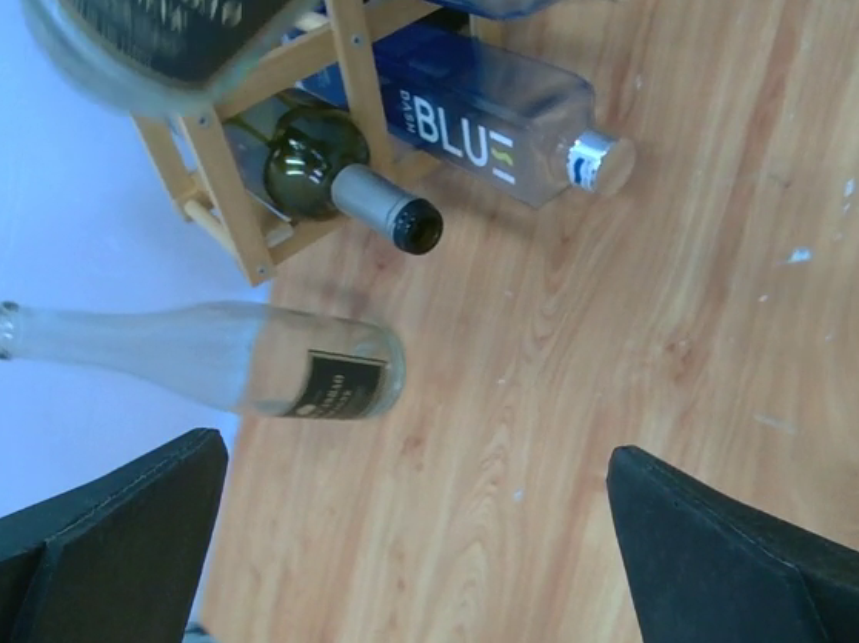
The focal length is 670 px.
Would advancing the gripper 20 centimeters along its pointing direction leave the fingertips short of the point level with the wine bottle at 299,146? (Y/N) Y
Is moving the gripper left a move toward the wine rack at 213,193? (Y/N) Y
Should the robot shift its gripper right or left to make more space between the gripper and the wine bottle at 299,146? right
